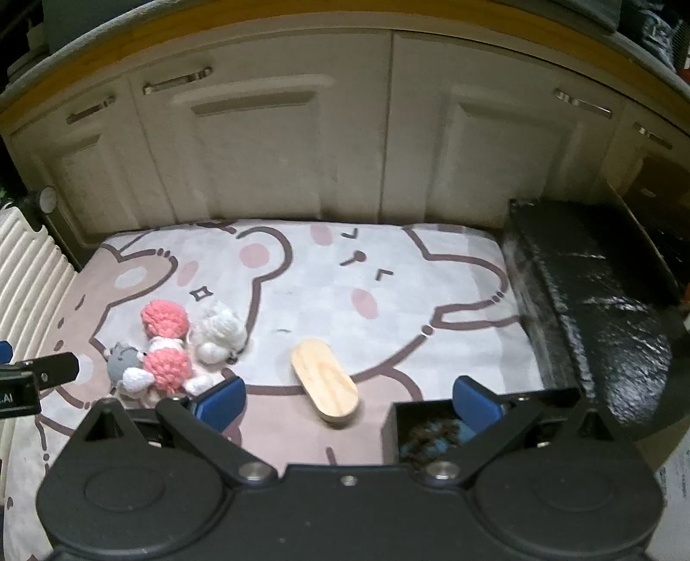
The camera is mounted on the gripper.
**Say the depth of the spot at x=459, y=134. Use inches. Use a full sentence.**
The depth of the spot at x=459, y=134 is 14.5in.

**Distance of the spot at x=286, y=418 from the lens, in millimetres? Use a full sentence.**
The distance from the camera to the spot at x=286, y=418 is 282mm.

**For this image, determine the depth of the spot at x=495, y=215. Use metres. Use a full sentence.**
The range from the camera to the spot at x=495, y=215 is 0.464m.

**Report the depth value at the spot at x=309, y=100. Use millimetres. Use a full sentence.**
The spot at x=309, y=100 sits 346mm from the camera.

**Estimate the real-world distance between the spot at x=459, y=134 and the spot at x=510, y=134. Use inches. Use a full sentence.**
The spot at x=459, y=134 and the spot at x=510, y=134 are 2.9in apart.

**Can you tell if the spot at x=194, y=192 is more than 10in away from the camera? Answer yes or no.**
Yes.

